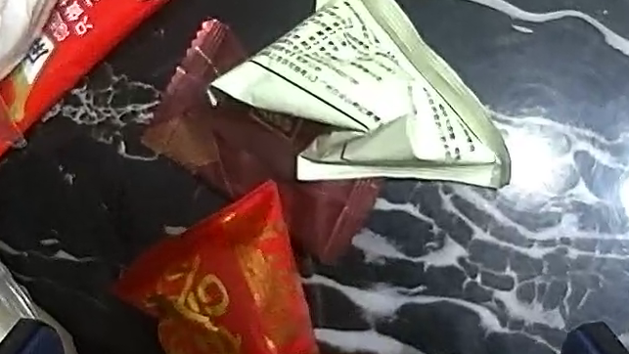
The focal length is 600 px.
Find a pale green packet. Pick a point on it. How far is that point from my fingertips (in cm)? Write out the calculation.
Where the fingertips would meet: at (319, 313), depth ≈ 12.9 cm
Pale green packet: at (354, 68), depth ≈ 14.3 cm
Forward = object depth − fingertip depth = 14.3 − 12.9 = 1.4 cm
Right of the fingertips ≈ 0.9 cm
Down from the fingertips ≈ -5.5 cm
Distance = √(forward² + right² + down²) = √(1.4² + 0.9² + (-5.5)²) = 5.7 cm
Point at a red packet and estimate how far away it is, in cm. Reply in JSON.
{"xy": [224, 289], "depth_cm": 13.7}
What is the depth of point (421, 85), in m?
0.146
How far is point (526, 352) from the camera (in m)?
0.151
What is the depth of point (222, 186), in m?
0.167
